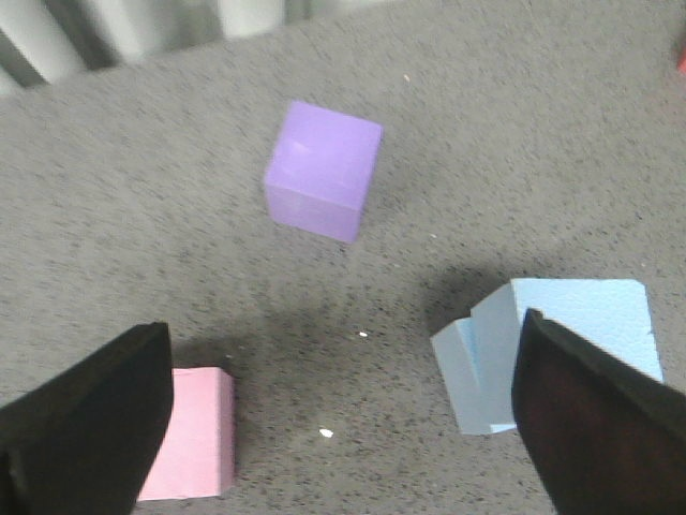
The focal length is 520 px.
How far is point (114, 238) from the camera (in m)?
0.35
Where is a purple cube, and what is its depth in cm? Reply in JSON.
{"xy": [317, 177], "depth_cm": 30.8}
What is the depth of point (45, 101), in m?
0.38
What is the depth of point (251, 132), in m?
0.38
